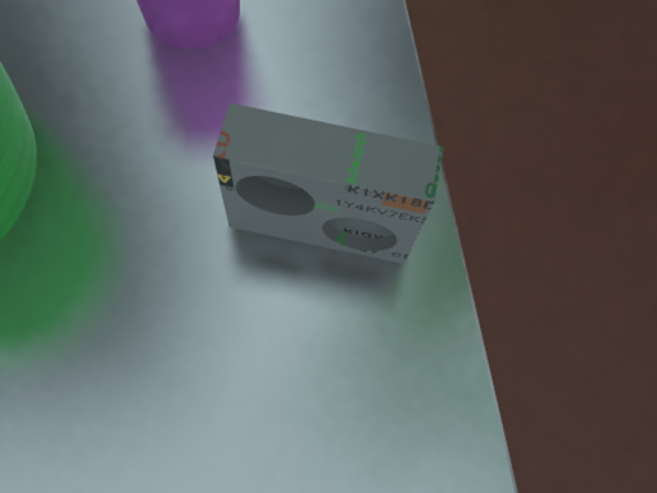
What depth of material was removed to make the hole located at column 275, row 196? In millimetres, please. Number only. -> 14
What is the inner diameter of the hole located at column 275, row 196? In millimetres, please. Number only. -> 36
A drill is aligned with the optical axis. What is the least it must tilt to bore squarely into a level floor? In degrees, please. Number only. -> 22
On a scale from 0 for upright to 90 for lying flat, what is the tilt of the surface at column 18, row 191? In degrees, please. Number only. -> 6
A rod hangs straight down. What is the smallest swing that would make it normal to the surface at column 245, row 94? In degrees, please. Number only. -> 0
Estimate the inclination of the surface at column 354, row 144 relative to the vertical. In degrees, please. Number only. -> 90
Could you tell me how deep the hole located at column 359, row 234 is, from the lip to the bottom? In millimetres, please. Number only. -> 7
